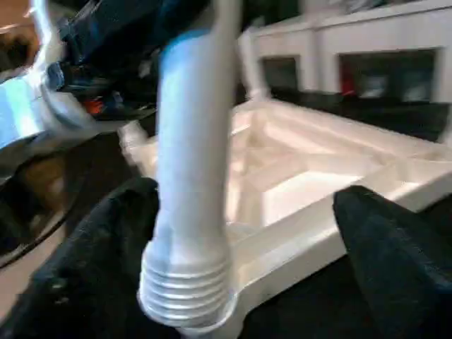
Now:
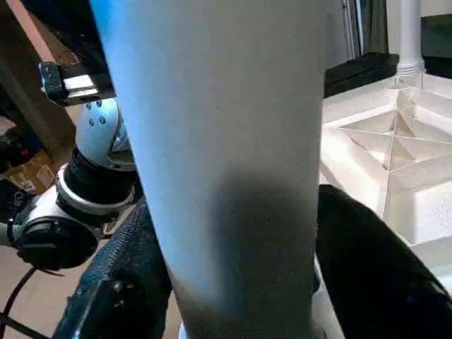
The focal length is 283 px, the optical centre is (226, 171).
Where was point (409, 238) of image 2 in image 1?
[259, 227]
